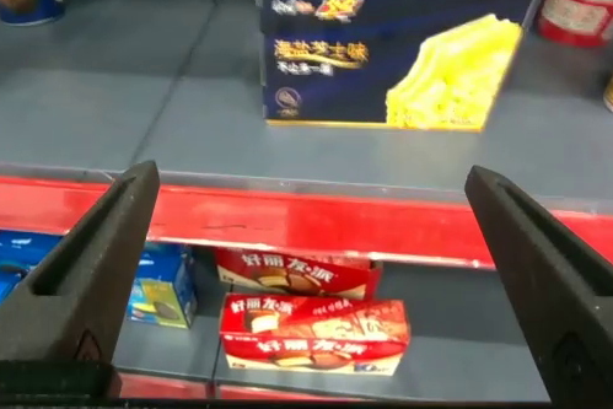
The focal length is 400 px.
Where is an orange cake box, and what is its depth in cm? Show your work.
Position in the image: (304, 334)
Endpoints: (221, 329), (410, 338)
Span in the image = sqrt((410 - 221)^2 + (338 - 329)^2) = 189 px
True span ≈ 22.7 cm
Distance = focal length * true span / span in the image = 400 * 22.7 / 189 = 48.0 cm
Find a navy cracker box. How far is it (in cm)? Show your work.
Position in the image: (393, 39)
Endpoints: (262, 49), (516, 49)
Span in the image = 516 - 262 = 254 px
True span ≈ 15.5 cm
Distance = focal length * true span / span in the image = 400 * 15.5 / 254 = 24.4 cm
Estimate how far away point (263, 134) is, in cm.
28.3
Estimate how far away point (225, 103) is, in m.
0.31
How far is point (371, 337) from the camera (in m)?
0.48
